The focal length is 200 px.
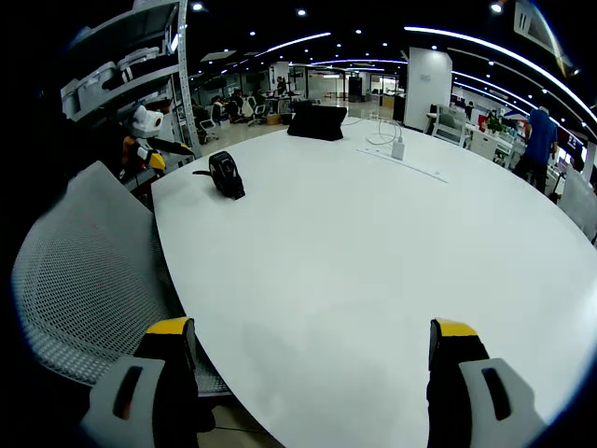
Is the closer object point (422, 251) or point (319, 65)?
point (422, 251)

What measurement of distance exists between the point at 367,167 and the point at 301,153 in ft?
0.679

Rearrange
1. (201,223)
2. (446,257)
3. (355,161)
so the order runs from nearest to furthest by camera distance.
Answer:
(446,257)
(201,223)
(355,161)

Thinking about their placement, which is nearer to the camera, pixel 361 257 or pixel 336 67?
pixel 361 257

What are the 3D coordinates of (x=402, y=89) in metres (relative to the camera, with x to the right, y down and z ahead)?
(2.821, -4.095, 4.200)

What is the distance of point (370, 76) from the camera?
4.804 meters

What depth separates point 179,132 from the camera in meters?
1.265

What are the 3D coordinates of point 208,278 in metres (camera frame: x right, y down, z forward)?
(-0.129, 0.066, 0.235)

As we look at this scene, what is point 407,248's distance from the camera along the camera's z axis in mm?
256

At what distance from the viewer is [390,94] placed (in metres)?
4.767

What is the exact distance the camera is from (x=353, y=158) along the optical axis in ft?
1.714

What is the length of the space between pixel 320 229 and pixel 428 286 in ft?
0.577

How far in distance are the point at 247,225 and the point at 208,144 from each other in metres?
4.286

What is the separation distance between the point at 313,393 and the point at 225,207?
34.0 centimetres

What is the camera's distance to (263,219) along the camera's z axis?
0.324 m

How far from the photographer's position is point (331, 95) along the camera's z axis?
5.143 m

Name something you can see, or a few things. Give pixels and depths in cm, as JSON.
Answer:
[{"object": "tape measure", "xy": [226, 174], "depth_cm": 36.0}]

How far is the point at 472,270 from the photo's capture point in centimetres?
21.1
